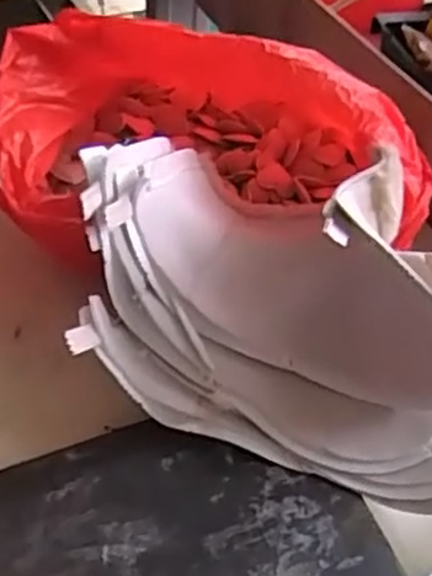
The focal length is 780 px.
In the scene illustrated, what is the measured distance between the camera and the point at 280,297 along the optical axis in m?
0.544

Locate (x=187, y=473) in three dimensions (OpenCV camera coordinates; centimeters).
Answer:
(-1.7, 12.0, 51.5)

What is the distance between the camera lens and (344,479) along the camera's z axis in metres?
0.508

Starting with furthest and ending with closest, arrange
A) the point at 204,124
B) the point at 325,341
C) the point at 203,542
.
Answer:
the point at 204,124 → the point at 325,341 → the point at 203,542

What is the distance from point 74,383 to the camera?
58.6 centimetres

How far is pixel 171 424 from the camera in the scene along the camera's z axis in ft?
1.725

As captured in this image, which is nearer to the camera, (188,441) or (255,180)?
(188,441)

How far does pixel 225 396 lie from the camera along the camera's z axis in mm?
530

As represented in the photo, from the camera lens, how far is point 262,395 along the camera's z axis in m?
0.533

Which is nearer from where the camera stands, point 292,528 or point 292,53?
point 292,528

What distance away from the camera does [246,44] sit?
58.4 centimetres

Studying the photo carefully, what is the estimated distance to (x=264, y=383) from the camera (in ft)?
1.755

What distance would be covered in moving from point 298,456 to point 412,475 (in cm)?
7.6

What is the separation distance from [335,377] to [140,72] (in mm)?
317

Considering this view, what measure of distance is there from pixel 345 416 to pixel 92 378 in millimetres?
188

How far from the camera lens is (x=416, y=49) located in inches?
31.14

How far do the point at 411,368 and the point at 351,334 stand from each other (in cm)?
5.5

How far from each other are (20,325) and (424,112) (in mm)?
373

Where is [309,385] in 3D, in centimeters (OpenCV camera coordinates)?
(6.4, 6.7, 53.0)

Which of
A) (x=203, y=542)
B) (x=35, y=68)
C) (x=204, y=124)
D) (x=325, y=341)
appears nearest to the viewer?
(x=203, y=542)

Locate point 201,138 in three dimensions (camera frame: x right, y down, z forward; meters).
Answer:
(-0.012, -0.130, 0.684)

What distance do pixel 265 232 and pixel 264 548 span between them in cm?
22.9

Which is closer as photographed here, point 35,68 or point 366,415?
point 366,415
